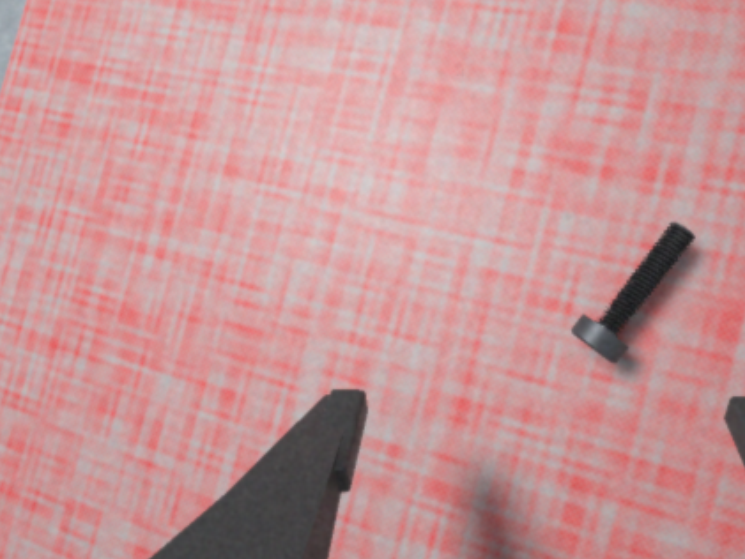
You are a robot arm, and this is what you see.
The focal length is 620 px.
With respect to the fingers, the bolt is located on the right.
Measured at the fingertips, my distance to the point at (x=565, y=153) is 0.08 m.
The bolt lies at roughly 0.16 m from the camera.
